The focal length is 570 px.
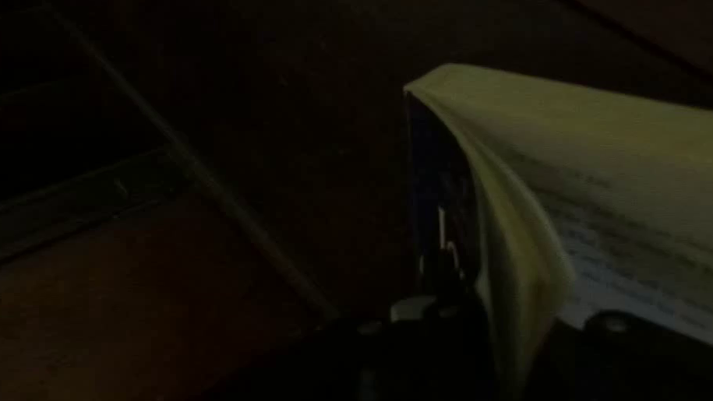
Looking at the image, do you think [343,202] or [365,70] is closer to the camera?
[365,70]

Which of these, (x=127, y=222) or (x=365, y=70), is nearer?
(x=365, y=70)

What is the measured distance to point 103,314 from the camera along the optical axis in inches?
13.36

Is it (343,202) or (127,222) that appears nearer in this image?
(343,202)

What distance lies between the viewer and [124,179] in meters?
0.42

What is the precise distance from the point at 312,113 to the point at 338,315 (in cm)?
13.2

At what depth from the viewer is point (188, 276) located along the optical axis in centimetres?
36.7

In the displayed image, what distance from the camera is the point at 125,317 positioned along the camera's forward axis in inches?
13.40

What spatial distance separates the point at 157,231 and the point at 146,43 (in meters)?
0.14

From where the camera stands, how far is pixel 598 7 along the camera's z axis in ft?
0.49

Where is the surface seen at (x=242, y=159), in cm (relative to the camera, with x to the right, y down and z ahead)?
(-7.3, -2.6, 36.8)

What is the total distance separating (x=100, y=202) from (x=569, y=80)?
34.3 cm

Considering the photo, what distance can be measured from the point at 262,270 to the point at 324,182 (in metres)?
0.11

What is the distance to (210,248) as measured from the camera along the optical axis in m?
0.39

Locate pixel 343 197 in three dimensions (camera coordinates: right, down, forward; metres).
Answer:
(-0.007, -0.001, 0.291)

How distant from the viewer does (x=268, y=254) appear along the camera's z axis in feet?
1.23

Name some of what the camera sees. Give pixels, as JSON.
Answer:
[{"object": "dark cover", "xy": [441, 180]}, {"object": "thick paperback book", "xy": [638, 165]}]

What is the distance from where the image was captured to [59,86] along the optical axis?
0.49 m
